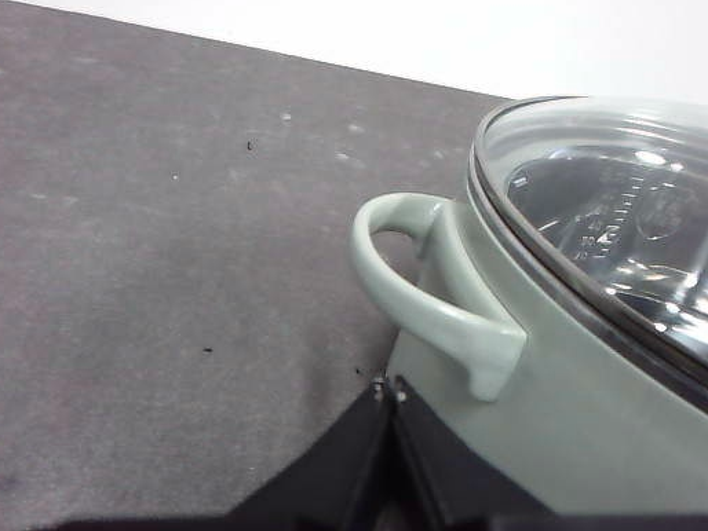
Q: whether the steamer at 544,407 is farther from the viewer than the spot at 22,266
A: no
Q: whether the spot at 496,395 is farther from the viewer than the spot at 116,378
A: no
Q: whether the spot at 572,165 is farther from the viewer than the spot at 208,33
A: no
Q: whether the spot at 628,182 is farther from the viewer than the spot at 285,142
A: no
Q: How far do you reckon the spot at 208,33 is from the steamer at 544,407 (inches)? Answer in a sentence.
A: The steamer at 544,407 lies at a distance from the spot at 208,33 of about 27.0 in.
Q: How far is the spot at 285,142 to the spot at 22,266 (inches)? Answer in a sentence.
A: The direct distance between the spot at 285,142 and the spot at 22,266 works out to 10.0 in.
